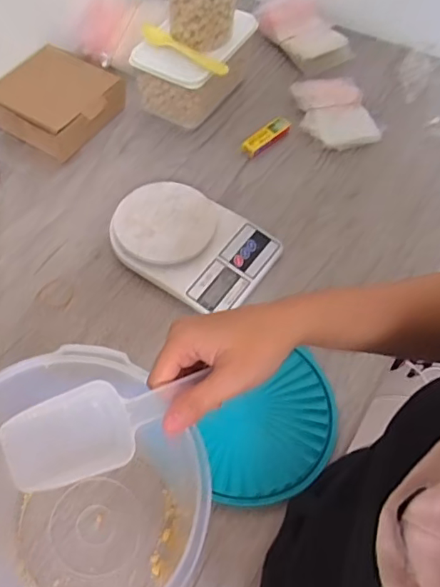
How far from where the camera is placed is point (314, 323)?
34.2 centimetres

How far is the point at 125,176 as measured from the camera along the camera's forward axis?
0.76m

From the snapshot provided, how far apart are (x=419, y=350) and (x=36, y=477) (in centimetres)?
28.2

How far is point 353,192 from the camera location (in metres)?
0.78

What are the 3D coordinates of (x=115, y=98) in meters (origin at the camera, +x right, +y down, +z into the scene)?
(-0.167, -0.294, 0.793)

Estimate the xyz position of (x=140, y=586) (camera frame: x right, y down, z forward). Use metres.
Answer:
(-0.080, 0.283, 0.472)

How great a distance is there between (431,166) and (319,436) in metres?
0.46

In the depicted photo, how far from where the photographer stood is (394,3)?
78.7cm

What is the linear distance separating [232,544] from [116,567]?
0.382 feet

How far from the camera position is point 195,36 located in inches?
30.46

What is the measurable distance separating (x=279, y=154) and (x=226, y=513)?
20.18 inches

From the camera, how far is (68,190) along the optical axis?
2.348ft

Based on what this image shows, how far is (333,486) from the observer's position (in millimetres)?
416

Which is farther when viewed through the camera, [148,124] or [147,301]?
[148,124]

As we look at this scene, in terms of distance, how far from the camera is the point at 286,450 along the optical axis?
552 millimetres

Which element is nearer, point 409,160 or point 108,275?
point 108,275

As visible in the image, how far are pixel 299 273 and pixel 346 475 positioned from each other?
1.105 feet

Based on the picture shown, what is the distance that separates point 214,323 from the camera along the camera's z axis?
0.32m

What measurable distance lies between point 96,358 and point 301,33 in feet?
2.44

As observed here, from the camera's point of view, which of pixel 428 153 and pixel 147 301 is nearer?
pixel 147 301

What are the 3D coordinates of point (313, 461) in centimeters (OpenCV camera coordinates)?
(9.2, 17.8, 54.7)
